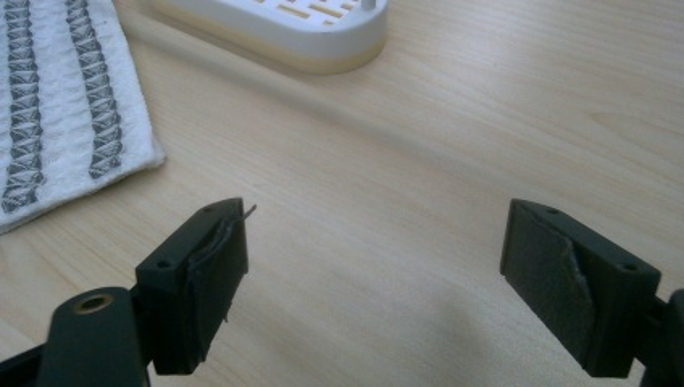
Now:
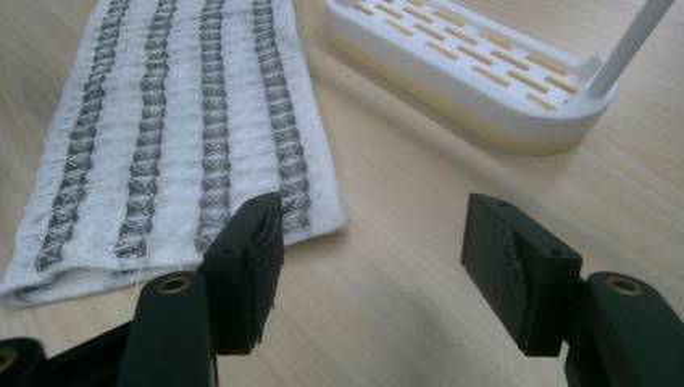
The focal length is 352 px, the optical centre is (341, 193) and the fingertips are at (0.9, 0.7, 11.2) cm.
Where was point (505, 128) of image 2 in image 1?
[302, 51]
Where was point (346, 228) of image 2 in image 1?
[160, 163]
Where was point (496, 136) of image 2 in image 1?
[300, 61]
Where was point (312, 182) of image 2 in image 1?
[125, 129]
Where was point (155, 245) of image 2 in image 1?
out of view
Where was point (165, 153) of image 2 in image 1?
out of view
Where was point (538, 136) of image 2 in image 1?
[330, 52]
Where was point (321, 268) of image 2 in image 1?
[140, 203]
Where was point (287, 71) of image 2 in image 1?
[101, 36]
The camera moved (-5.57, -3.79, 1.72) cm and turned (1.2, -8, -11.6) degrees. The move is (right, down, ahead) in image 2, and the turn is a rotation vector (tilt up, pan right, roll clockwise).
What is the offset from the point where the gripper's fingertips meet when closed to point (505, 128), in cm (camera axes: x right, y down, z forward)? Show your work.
In image 1: (302, 51)
Lens distortion: small
With the camera's turn undone = (302, 51) rotated by (-1.2, 8, 11.6) degrees = (379, 60)
Disparity in x = 379 - 505 = -126 px
Pixels from centre = 379 - 341 = 38 px
Depth = (focal length * move right - pixels from centre * move ahead) / disparity = (352 * (-5.57) - 38 * 1.72) / (-126) = (-1960.64 - 65.36) / (-126) = -2026 / (-126) = 16.1 cm
Right of the camera = (x - centre x) * depth / focal length = (505 - 341) * 16.1 / 352 = 7.5 cm
Down from the camera = (y - centre y) * depth / focal length = (128 - 193) * 16.1 / 352 = -3.0 cm
From the fingertips = (right, down, depth) - fingertips = (7.5, -3.0, 16.1) - (0.9, 0.7, 11.2) = (6.6, -3.7, 4.9) cm
Between the fingers? no
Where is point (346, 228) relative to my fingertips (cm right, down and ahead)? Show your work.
In image 1: (160, 163)
Lens distortion: small
With the camera's turn undone = (160, 163) rotated by (-1.2, 8, 11.6) degrees = (227, 143)
Disparity in x = 227 - 346 = -119 px
Pixels from centre = 227 - 341 = -114 px
Depth = (focal length * move right - pixels from centre * move ahead) / disparity = (352 * (-5.57) - (-114) * 1.72) / (-119) = (-1960.64 - (-196.08)) / (-119) = -1764.56 / (-119) = 14.8 cm
Right of the camera = (x - centre x) * depth / focal length = (346 - 341) * 14.8 / 352 = 0.2 cm
Down from the camera = (y - centre y) * depth / focal length = (228 - 193) * 14.8 / 352 = 1.5 cm
From the fingertips = (right, down, depth) - fingertips = (0.2, 1.5, 14.8) - (0.9, 0.7, 11.2) = (-0.7, 0.8, 3.6) cm
Between the fingers? no
